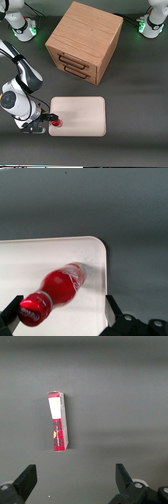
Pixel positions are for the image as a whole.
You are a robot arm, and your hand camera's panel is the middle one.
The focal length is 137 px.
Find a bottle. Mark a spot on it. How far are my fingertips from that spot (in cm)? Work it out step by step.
Where the fingertips would meet: at (63, 298), depth ≈ 15.5 cm
Bottle: at (59, 289), depth ≈ 15.4 cm
Forward = object depth - fingertip depth = 15.4 - 15.5 = -0.1 cm
Right of the fingertips ≈ -0.4 cm
Down from the fingertips ≈ -1.0 cm
Total distance = √(forward² + right² + down²) = √((-0.1)² + (-0.4)² + (-1.0)²) = 1.1 cm
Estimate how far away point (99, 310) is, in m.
0.30
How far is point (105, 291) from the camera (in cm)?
29.5
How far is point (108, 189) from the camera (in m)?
0.29
